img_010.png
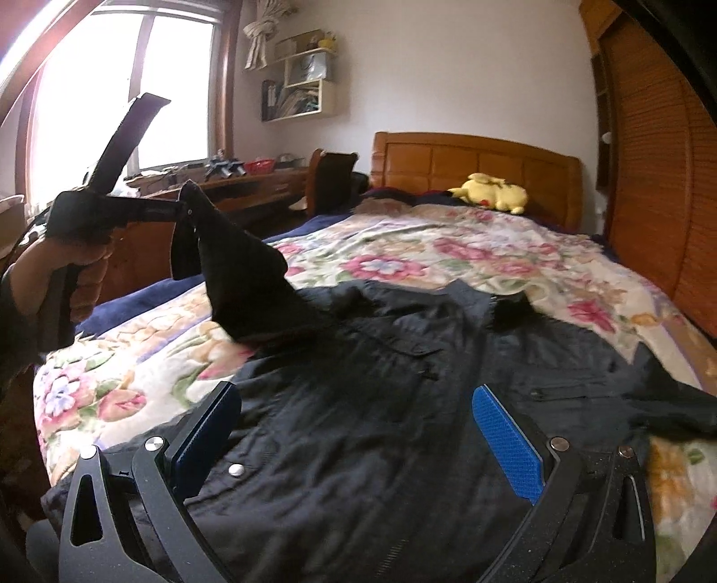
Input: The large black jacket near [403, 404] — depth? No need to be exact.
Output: The camera is separated from the large black jacket near [403, 404] by 26 cm.
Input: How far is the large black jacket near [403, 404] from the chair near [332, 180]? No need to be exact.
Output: Between the large black jacket near [403, 404] and the chair near [332, 180], the distance is 132 cm.
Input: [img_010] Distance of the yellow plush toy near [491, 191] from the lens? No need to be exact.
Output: The camera is separated from the yellow plush toy near [491, 191] by 137 cm.
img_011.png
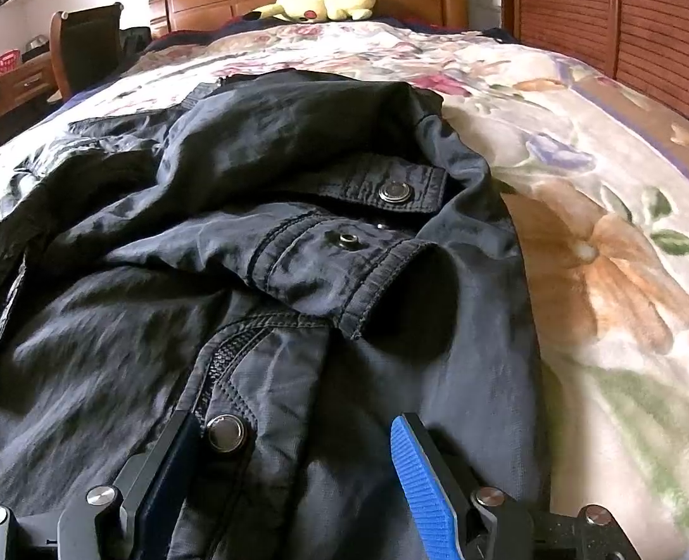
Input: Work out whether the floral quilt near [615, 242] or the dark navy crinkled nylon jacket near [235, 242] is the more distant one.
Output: Ranking the floral quilt near [615, 242] and the dark navy crinkled nylon jacket near [235, 242] by depth, the farther comes out as the floral quilt.
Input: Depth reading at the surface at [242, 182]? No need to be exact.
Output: Along the camera's viewing axis, the surface at [242, 182] is 19 cm out.
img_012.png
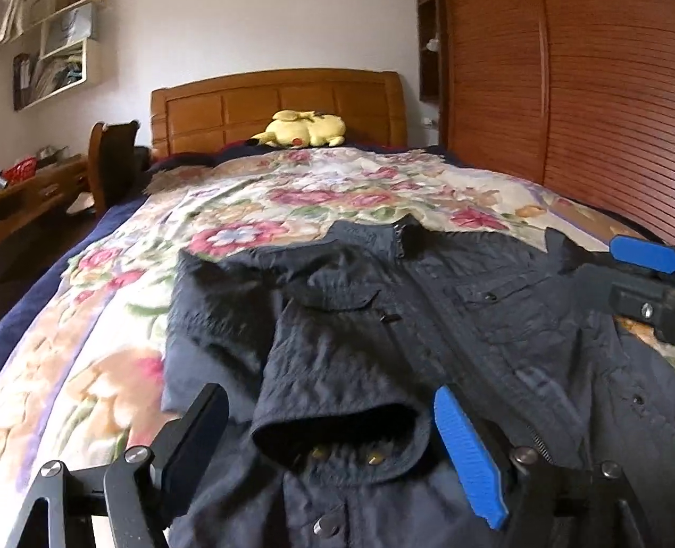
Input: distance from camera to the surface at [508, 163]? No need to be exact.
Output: Looking through the camera, the surface at [508, 163] is about 124 cm away.
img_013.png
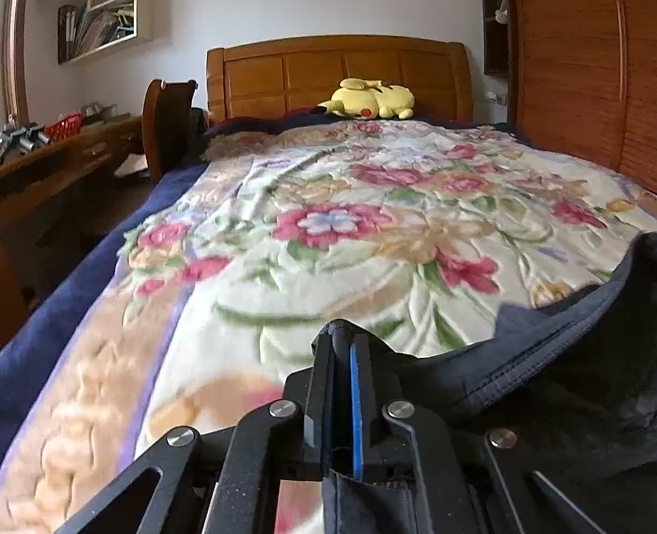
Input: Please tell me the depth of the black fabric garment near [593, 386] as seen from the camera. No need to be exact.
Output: The distance from the camera to the black fabric garment near [593, 386] comes out to 21 cm.
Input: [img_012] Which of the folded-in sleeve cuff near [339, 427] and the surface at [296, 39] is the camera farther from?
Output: Of the folded-in sleeve cuff near [339, 427] and the surface at [296, 39], the more remote from the camera is the surface at [296, 39].
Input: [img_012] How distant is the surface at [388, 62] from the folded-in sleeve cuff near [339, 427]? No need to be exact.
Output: Taking depth into account, the folded-in sleeve cuff near [339, 427] and the surface at [388, 62] are 202 cm apart.
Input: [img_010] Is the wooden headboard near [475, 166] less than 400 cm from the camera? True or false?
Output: True.
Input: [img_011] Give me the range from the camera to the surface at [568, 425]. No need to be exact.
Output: The picture puts the surface at [568, 425] at a depth of 12 cm.
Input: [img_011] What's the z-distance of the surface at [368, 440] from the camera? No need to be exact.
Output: As far as I can tell, the surface at [368, 440] is 12 cm from the camera.
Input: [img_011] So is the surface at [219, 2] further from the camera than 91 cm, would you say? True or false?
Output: True.
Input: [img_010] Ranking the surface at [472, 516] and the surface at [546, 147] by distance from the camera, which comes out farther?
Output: Between the surface at [472, 516] and the surface at [546, 147], the object deeper in the scene is the surface at [546, 147].
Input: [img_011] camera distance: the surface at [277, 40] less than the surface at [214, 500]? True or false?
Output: False.
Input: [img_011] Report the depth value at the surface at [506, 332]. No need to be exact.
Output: The z-distance from the camera to the surface at [506, 332] is 14 cm.
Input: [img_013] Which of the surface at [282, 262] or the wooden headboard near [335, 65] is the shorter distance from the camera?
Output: In the comparison between the surface at [282, 262] and the wooden headboard near [335, 65], the closer to the camera is the surface at [282, 262].
